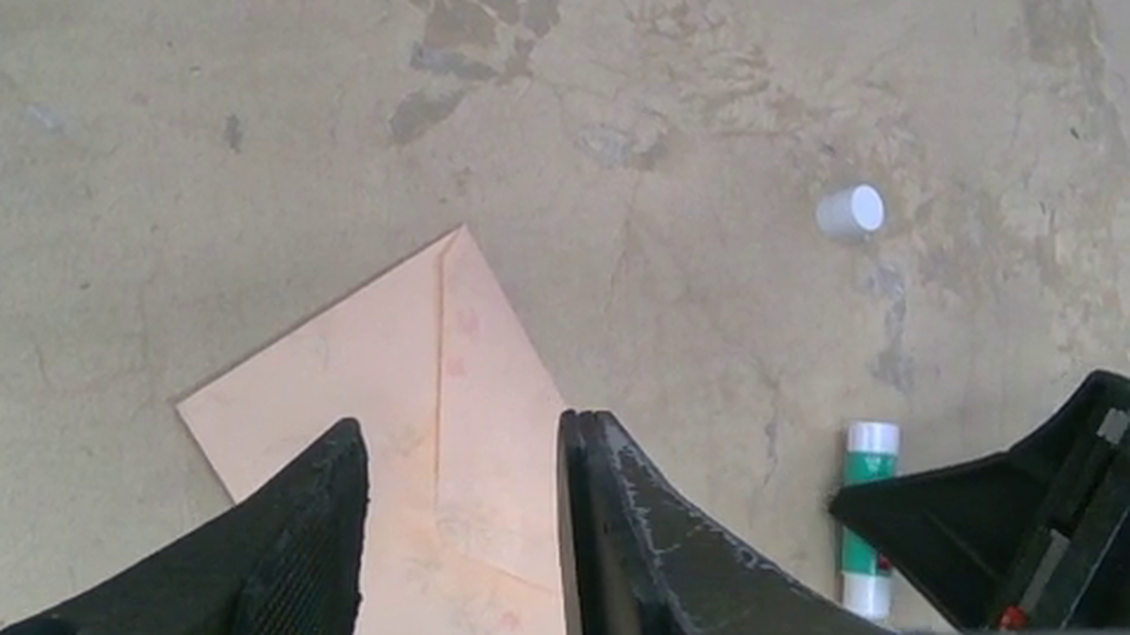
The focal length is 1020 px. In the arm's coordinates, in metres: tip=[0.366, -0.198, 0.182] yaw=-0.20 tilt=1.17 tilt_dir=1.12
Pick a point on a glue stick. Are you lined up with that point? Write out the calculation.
Glue stick: pixel (874, 435)
Where the gripper would land if lowered vertically: (204, 475)
Gap right in the picture ≈ 0.274 m
Gap up in the picture ≈ 0.024 m
Picture right, in the arm's axes = (cos(yaw), sin(yaw)) = (cos(-0.20), sin(-0.20)) = (0.980, -0.199)
Picture up, in the arm's axes = (-sin(yaw), cos(yaw)) = (0.199, 0.980)
Move = gap right × picture right + gap up × picture up = 0.274 × (0.980, -0.199) + 0.024 × (0.199, 0.980) = (0.273, -0.031) m
Target = tip + move = (0.366, -0.198) + (0.273, -0.031) = (0.639, -0.229) m
Length of the move = √(0.273² + (-0.031)²) = 0.275 m
Lined up (within 0.02 m)? 0.275 ≥ 0.02, so no
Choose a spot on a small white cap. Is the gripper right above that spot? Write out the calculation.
Small white cap: pixel (852, 206)
Where the gripper would land if lowered vertically: (204, 475)
Gap right in the picture ≈ 0.254 m
Gap up in the picture ≈ 0.117 m
Picture right, in the arm's axes = (cos(yaw), sin(yaw)) = (cos(-0.20), sin(-0.20)) = (0.980, -0.199)
Picture up, in the arm's axes = (-sin(yaw), cos(yaw)) = (0.199, 0.980)
Move = gap right × picture right + gap up × picture up = 0.254 × (0.980, -0.199) + 0.117 × (0.199, 0.980) = (0.272, 0.064) m
Target = tip + move = (0.366, -0.198) + (0.272, 0.064) = (0.638, -0.134) m
Length of the move = √(0.272² + 0.064²) = 0.279 m
Lined up (within 0.02 m)? 0.279 ≥ 0.02, so no
